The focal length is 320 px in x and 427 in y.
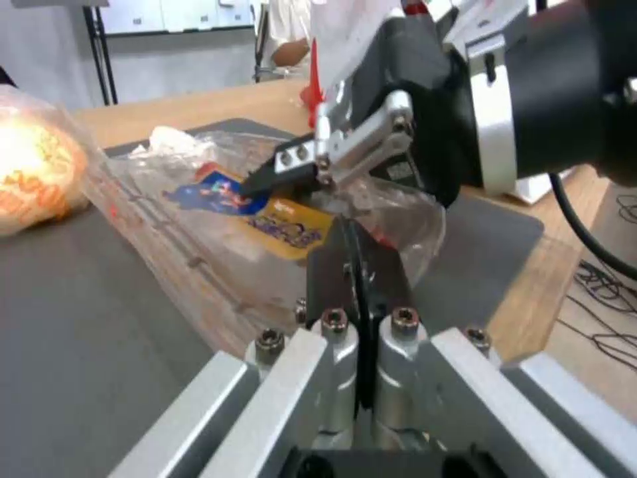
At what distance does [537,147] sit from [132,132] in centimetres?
43.5

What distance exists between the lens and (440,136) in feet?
0.419

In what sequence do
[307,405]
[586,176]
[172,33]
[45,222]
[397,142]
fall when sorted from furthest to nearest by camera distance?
1. [172,33]
2. [586,176]
3. [45,222]
4. [397,142]
5. [307,405]

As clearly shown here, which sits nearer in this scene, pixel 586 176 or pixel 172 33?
pixel 586 176

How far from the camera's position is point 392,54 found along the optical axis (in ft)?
0.390

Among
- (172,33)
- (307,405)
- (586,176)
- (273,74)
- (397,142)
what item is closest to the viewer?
(307,405)

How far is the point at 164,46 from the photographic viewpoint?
2.500 metres

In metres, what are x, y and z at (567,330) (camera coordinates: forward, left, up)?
(1.181, -0.927, -0.254)

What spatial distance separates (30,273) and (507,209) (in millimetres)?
313

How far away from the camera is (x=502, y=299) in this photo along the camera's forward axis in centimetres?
16.9

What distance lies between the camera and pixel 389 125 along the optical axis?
0.393 ft

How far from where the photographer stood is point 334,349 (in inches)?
3.67

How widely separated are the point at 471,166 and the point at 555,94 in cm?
3.3

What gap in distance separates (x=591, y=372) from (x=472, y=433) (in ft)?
4.372

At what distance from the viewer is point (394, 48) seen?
0.120m

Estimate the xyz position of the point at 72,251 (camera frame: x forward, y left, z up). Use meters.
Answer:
(0.198, 0.153, -0.005)

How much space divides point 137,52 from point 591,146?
2.887 m

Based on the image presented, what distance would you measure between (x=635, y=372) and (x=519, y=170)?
136.0 centimetres

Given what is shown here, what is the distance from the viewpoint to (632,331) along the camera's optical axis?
117.1 centimetres

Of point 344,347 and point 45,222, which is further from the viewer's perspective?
point 45,222

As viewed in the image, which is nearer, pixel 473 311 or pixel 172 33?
pixel 473 311

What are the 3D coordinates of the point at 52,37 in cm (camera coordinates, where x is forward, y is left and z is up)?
(200.2, 167.6, 95.5)

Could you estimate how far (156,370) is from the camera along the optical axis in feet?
0.439
